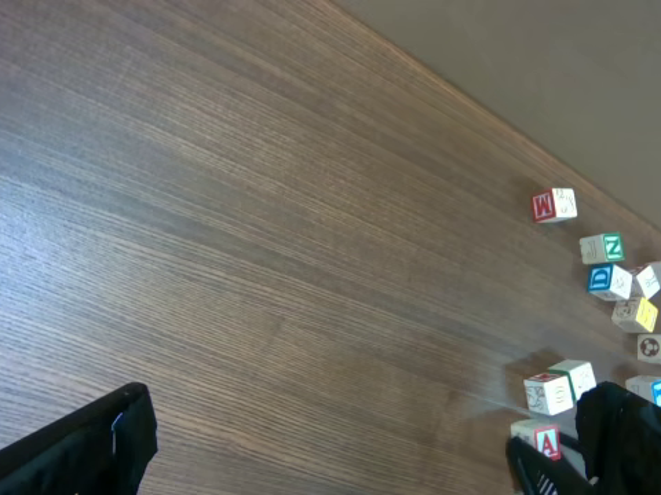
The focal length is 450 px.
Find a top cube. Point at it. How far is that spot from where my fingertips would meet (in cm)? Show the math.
Where the fingertips would meet: pixel (369, 406), depth: about 9.5 cm
Top cube: pixel (555, 208), depth: about 45.0 cm
Forward = object depth - fingertip depth = 45.0 - 9.5 = 35.5 cm
Right of the fingertips: about 18.5 cm
Down from the fingertips: about -7.4 cm
Total distance = sqrt(forward^2 + right^2 + down^2) = sqrt(35.5^2 + 18.5^2 + (-7.4)^2) = 40.7 cm
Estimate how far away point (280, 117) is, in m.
0.374
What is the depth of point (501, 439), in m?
0.413
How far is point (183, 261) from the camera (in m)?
0.324
